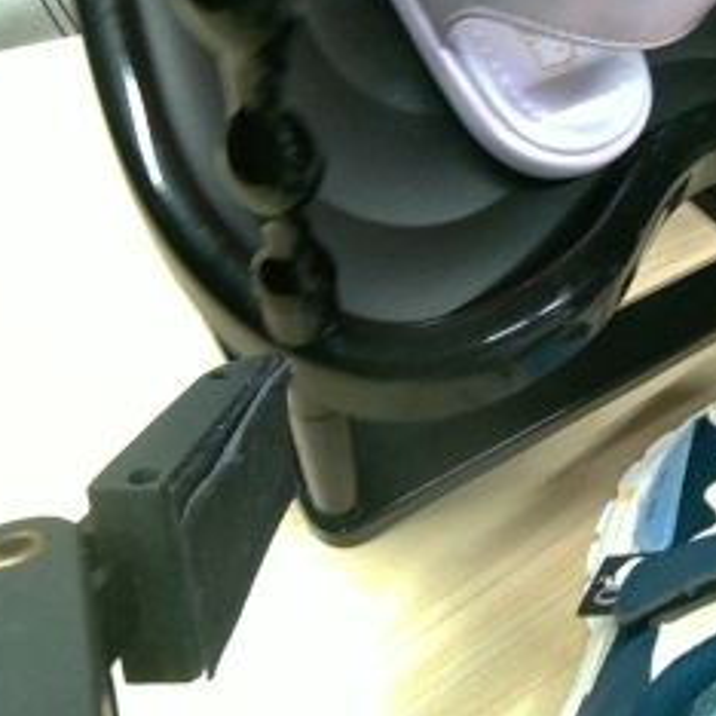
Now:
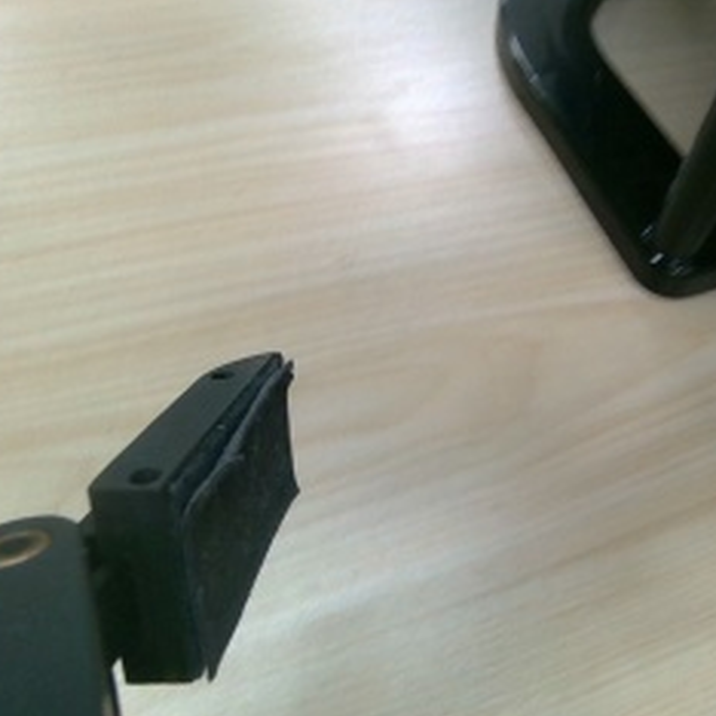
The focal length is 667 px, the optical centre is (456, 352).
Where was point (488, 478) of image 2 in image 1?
out of view
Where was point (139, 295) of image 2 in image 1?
out of view
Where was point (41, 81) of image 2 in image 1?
out of view
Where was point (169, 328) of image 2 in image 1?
out of view
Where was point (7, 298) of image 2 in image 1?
out of view
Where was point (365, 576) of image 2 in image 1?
out of view
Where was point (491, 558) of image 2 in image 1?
out of view
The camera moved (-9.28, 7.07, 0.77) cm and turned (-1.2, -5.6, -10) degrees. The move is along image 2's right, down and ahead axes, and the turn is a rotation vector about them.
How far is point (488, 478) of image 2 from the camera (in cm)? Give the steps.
In image 1: out of view, so can't triangulate
Depth by eye: about 17.7 cm
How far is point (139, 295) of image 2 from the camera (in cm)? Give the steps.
In image 1: out of view, so can't triangulate
Depth by eye: about 19.7 cm
